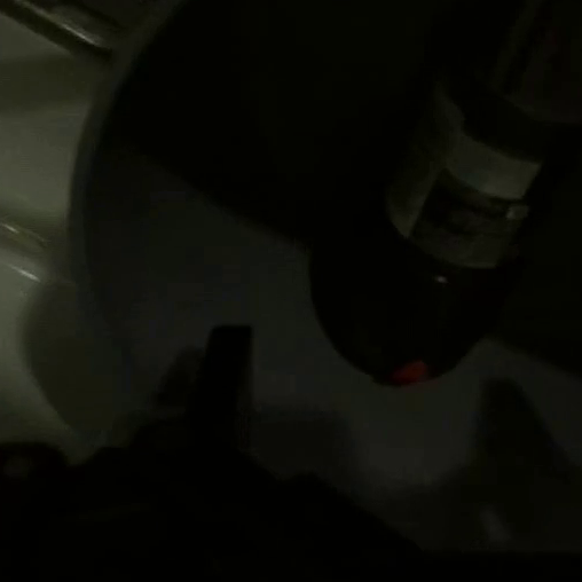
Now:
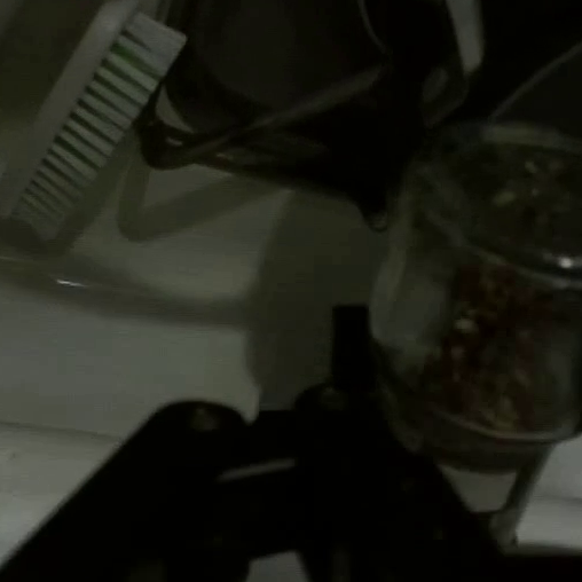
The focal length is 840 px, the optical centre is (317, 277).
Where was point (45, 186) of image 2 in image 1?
out of view
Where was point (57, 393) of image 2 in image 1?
out of view
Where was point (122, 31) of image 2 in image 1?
out of view
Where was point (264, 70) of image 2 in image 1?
out of view
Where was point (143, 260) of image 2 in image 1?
out of view
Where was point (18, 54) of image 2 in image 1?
out of view
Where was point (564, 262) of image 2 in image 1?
moved
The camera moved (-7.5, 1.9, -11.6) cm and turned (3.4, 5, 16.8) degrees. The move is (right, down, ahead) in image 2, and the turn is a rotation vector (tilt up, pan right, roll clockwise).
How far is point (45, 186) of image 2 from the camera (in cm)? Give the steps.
In image 1: out of view, so can't triangulate
Depth by eye ≈ 31.6 cm
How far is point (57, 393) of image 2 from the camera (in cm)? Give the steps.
In image 1: out of view, so can't triangulate
Depth by eye ≈ 36.1 cm
